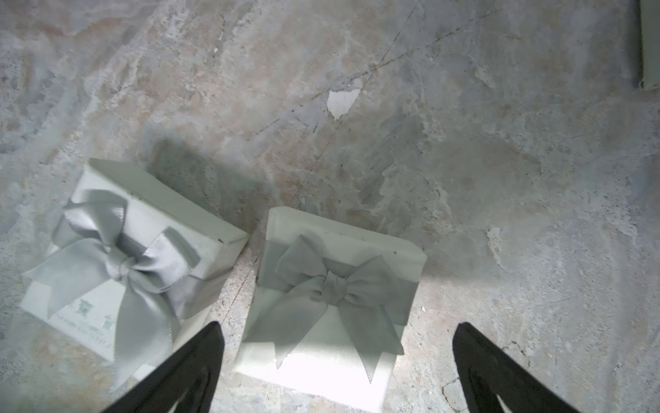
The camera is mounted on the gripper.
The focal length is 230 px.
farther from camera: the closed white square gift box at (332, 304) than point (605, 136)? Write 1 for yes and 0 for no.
0
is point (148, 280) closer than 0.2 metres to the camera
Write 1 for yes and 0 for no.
1
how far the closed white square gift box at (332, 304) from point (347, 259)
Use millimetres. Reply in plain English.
The closed white square gift box at (332, 304) and point (347, 259) sit about 20 millimetres from each other.
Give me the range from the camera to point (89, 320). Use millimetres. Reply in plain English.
Point (89, 320) lies at roughly 106 millimetres from the camera.
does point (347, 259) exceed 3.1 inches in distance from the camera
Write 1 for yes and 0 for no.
1
